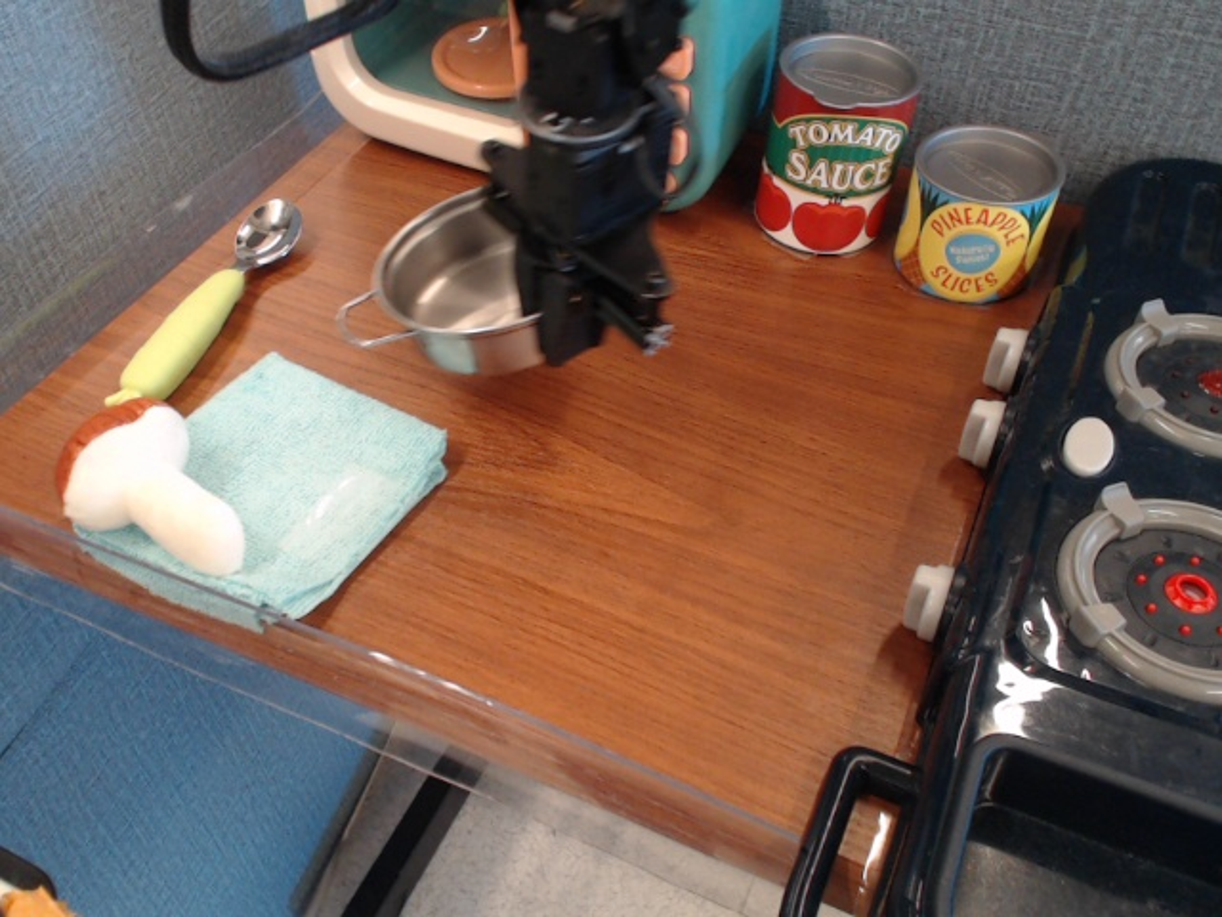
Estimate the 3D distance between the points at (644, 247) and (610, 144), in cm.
4.3
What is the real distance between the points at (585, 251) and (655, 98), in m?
0.055
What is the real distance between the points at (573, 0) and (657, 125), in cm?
5.3
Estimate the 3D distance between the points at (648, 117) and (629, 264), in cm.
4.8
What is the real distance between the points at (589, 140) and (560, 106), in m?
0.015
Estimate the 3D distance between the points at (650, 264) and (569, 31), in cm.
8.3
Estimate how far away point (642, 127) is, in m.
0.384
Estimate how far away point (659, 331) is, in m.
0.404
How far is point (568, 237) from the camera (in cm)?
40.0
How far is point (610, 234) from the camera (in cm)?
40.5
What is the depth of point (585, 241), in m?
0.401
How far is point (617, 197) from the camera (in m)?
0.400
